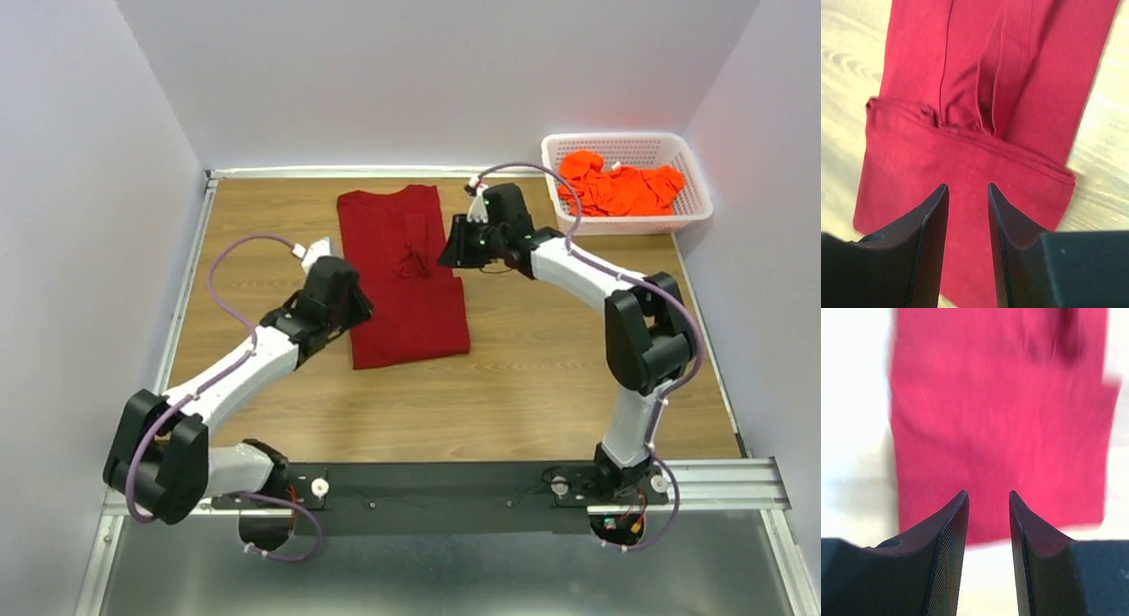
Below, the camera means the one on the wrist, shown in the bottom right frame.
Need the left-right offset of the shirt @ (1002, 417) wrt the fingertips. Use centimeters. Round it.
I need to move sideways to line up with the shirt @ (1002, 417), and the move is 1 cm to the right.

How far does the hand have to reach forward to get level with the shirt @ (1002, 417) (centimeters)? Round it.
The approach-axis offset between the TCP and the shirt @ (1002, 417) is 12 cm.

